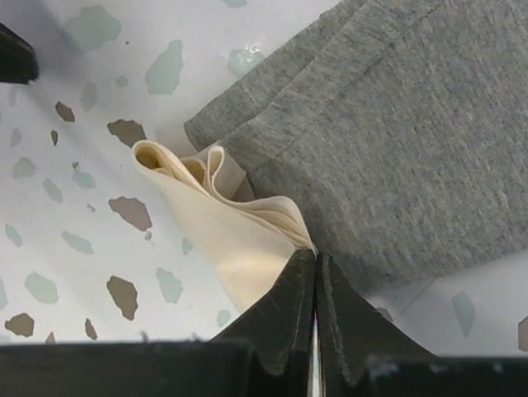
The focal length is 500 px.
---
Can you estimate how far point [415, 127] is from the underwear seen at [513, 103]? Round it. Somewhere around 1 inch.
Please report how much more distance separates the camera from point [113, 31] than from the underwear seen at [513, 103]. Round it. It's 2 inches farther away.
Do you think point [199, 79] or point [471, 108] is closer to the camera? Point [471, 108].
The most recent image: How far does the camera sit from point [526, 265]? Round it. It's roughly 6 inches from the lens.
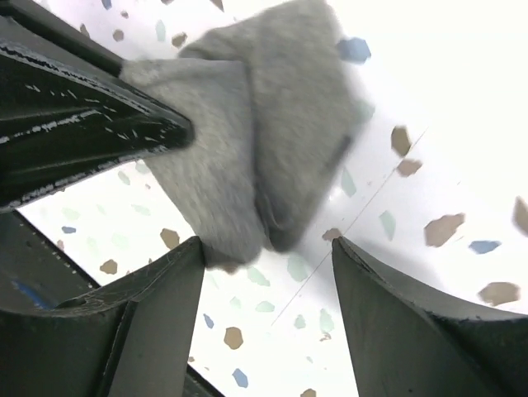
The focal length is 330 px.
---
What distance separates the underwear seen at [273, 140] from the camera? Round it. Approximately 6 inches.
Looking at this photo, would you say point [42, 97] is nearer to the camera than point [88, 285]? yes
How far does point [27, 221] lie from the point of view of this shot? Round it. Somewhere near 11 inches.
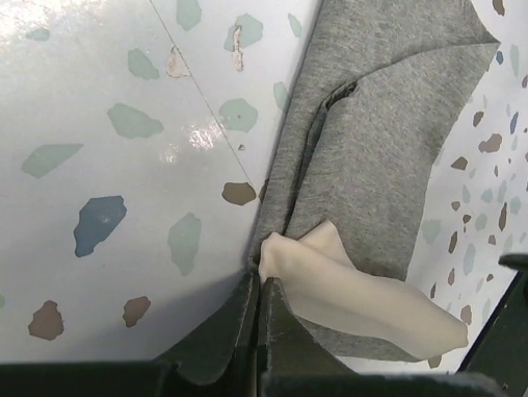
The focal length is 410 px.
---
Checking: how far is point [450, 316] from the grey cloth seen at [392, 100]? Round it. Roughly 4 inches.
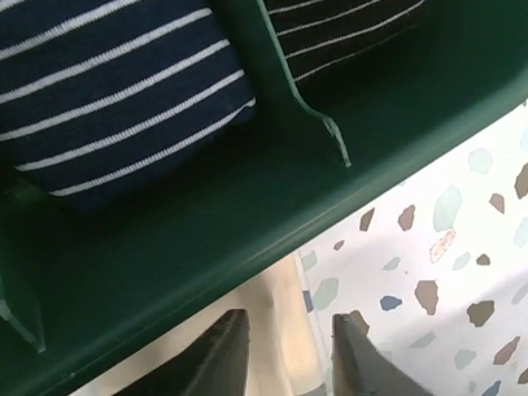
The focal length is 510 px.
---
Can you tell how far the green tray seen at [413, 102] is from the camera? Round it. The green tray seen at [413, 102] sits about 4 inches away.
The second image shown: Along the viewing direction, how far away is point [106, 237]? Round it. About 9 inches.
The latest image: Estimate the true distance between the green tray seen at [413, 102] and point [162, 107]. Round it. Somewhere around 2 inches.
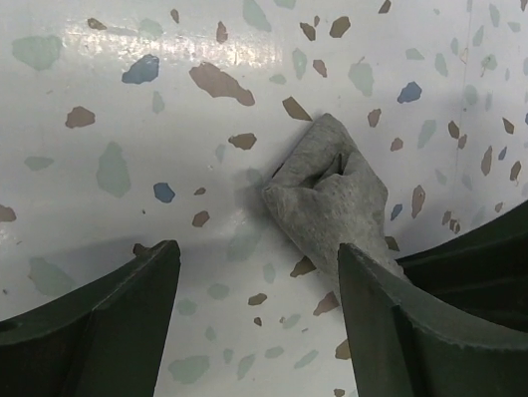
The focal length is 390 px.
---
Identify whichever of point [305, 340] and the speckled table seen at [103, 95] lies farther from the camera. My answer is point [305, 340].
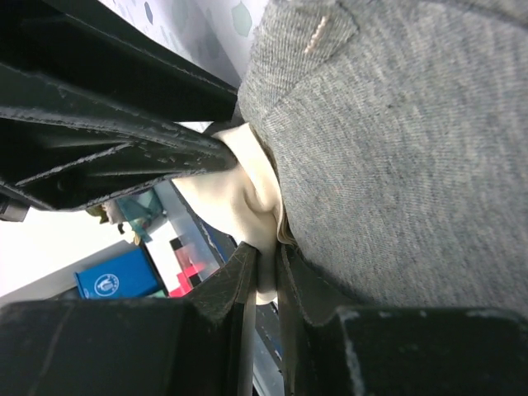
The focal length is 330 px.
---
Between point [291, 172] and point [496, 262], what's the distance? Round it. ~2 inches
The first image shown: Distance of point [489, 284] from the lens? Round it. That's 6 inches.
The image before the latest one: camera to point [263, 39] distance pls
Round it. Roughly 7 inches from the viewpoint.
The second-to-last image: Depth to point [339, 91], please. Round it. It's about 8 inches away.
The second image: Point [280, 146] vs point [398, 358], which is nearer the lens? That would be point [398, 358].
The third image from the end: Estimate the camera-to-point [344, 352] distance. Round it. Roughly 4 inches from the viewpoint.
